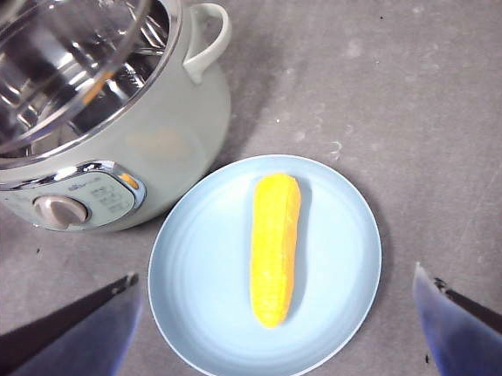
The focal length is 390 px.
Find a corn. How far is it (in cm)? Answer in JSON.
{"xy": [277, 202], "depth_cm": 33.0}
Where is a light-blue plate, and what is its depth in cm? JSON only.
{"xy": [275, 353], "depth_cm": 30.7}
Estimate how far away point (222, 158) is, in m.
0.419
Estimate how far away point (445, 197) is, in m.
0.341
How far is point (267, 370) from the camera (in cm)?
29.7
